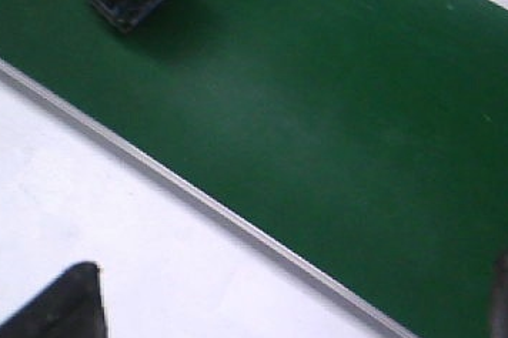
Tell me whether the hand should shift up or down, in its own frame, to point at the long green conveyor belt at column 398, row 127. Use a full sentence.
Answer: For pointing at the long green conveyor belt at column 398, row 127, the required vertical shift in the gripper's frame is down.
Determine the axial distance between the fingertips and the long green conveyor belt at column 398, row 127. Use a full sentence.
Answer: The along-axis distance from the fingertips to the long green conveyor belt at column 398, row 127 works out to 18.5 centimeters.
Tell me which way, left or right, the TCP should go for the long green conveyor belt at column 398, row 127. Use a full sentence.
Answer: Horizontally, the long green conveyor belt at column 398, row 127 is offset from the gripper to the right.
